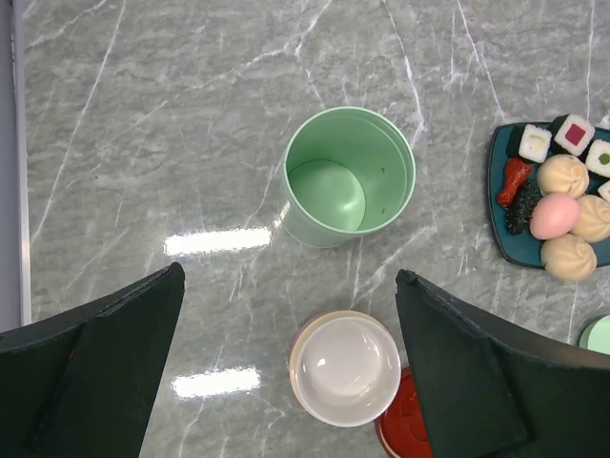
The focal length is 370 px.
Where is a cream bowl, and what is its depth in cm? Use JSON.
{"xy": [344, 358], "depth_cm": 41.7}
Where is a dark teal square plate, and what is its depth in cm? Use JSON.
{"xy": [519, 248], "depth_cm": 44.9}
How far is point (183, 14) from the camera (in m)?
0.46
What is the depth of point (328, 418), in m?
0.37
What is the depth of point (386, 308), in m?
0.44
